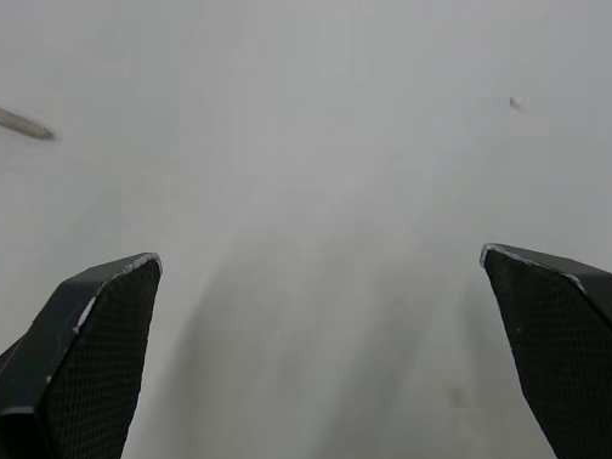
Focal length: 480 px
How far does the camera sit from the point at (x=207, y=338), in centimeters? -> approximately 13.1 centimeters
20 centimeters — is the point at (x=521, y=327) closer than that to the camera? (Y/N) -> Y
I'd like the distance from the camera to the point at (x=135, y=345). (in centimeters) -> approximately 8.5 centimeters
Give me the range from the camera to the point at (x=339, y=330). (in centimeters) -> approximately 13.0 centimeters
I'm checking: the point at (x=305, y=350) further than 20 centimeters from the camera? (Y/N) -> N
